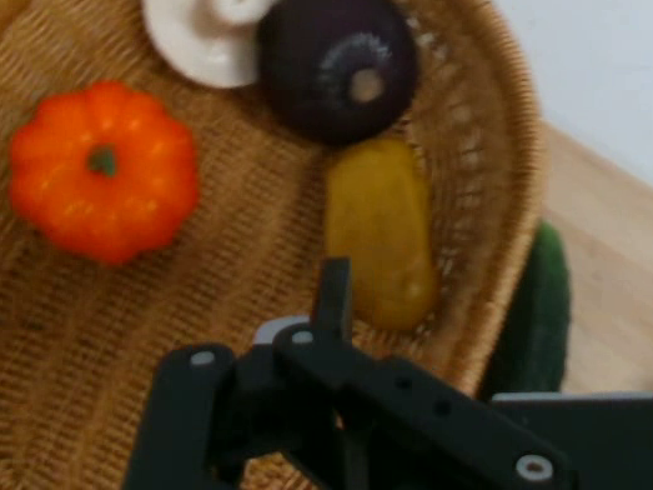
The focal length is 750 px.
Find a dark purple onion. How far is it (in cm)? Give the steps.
Pixel: (340, 58)
Endpoints: (278, 1), (396, 120)
Size in the image = sqrt((396 - 278)^2 + (120 - 1)^2) = 168 px
Real size ≈ 7.8 cm
Distance = focal length * real size / size in the image = 750 * 7.8 / 168 = 34.8 cm
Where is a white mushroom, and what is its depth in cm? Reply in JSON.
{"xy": [211, 5], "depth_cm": 35.1}
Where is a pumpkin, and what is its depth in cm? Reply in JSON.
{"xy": [103, 171], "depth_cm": 32.9}
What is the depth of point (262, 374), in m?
0.14
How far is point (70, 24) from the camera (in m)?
0.38
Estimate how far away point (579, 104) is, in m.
0.44
